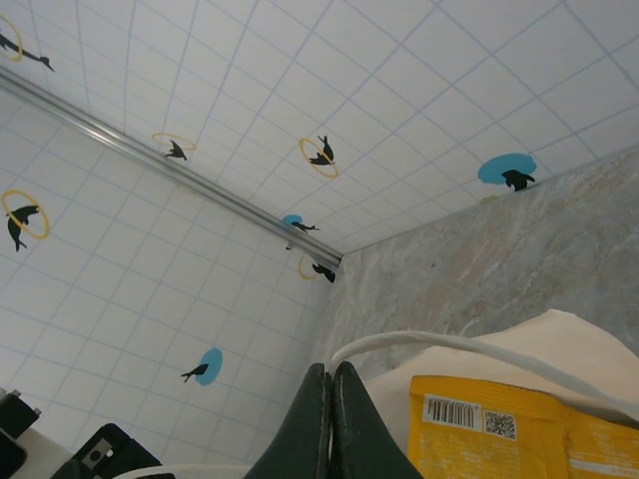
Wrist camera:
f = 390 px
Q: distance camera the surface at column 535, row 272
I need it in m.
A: About 0.481m.
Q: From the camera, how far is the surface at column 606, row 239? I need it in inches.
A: About 16.6in.
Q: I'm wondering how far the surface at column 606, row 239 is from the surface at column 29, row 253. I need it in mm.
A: About 962mm.
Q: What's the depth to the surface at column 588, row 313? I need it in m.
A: About 0.401m.
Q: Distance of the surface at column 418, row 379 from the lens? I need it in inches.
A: About 9.1in.
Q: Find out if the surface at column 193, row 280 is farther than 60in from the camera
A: No.
